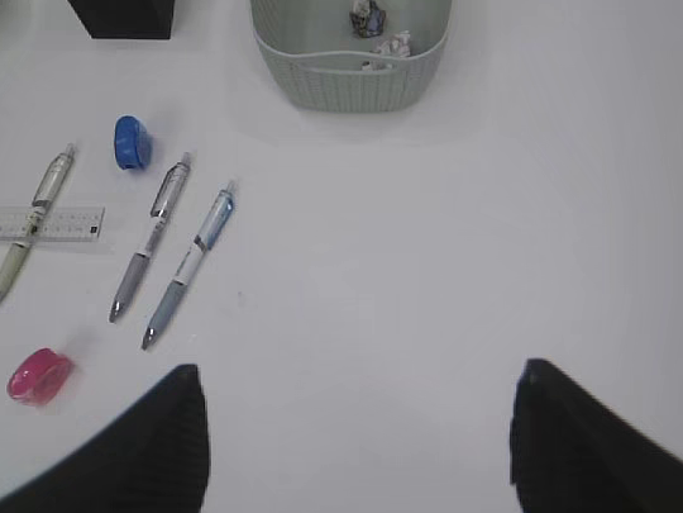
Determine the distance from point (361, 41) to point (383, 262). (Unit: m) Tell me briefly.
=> The distance of point (361, 41) from point (383, 262) is about 0.211 meters.
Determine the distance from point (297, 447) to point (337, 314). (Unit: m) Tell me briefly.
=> The distance of point (297, 447) from point (337, 314) is about 0.101 meters.
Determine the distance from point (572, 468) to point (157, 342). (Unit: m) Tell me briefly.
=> The distance of point (572, 468) from point (157, 342) is about 0.430 meters.
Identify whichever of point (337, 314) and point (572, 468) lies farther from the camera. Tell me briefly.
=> Of point (337, 314) and point (572, 468), the one farther from the camera is point (337, 314).
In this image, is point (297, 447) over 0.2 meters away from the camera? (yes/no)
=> Yes
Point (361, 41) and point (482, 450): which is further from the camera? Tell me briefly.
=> Given point (361, 41) and point (482, 450), the farther one from the lens is point (361, 41).
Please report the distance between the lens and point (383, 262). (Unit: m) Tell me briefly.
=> The range from the camera to point (383, 262) is 0.495 meters.
